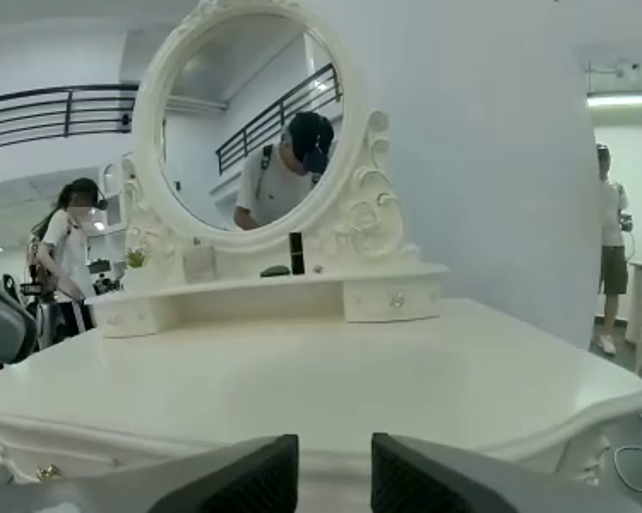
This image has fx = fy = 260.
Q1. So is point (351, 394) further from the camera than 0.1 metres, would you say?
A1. Yep.

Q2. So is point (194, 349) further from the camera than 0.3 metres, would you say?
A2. Yep.

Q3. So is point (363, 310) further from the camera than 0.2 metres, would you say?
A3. Yep.

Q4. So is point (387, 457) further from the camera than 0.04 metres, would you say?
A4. Yep.

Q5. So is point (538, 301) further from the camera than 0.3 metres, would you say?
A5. Yep.

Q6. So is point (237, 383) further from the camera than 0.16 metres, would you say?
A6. Yep.

